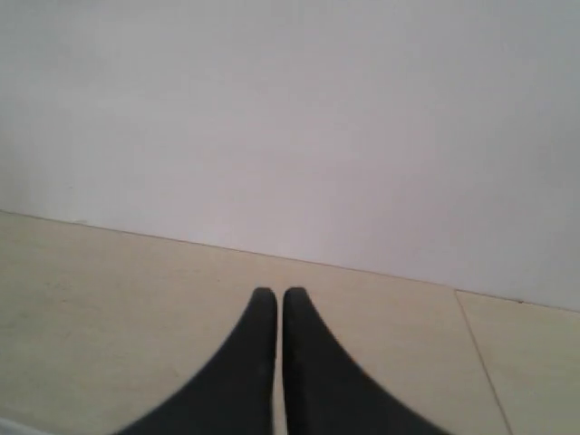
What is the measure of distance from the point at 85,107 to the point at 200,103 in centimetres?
14.4

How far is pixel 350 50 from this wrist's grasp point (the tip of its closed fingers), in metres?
0.43

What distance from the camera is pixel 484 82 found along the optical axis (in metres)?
0.52

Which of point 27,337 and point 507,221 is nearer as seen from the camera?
point 27,337

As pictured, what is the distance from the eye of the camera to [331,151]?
585 millimetres

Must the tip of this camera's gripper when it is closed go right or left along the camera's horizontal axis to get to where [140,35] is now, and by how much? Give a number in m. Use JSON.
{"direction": "left", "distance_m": 0.163}

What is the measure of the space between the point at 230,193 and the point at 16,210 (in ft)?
1.06

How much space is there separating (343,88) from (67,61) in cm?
32.2

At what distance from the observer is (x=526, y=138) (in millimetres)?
561

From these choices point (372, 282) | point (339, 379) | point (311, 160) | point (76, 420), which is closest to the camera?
point (339, 379)

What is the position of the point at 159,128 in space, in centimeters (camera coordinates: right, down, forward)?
(-16.6, -8.9, 57.3)

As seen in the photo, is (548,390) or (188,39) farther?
(548,390)

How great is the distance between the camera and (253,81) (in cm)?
52.9

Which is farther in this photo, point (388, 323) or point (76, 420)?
point (388, 323)

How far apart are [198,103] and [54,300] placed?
30.5cm

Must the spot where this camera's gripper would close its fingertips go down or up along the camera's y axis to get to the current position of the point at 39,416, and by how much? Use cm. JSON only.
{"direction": "down", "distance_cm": 18.8}

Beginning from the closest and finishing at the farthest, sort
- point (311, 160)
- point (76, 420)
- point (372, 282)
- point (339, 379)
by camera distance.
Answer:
point (339, 379) < point (76, 420) < point (311, 160) < point (372, 282)

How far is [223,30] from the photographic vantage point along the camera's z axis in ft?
1.62

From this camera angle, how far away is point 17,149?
0.60 m

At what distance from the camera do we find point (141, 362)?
20.55 inches

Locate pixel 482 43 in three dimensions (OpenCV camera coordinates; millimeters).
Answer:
(212, -168, 493)

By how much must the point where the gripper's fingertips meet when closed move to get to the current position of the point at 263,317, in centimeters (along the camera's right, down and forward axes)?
(-0.5, -0.6, -2.4)

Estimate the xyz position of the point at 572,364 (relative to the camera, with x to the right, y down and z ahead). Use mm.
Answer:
(409, 242, 650)

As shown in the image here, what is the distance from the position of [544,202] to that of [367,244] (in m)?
0.25

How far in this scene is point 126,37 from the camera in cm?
50.1

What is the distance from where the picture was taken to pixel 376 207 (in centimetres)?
63.8
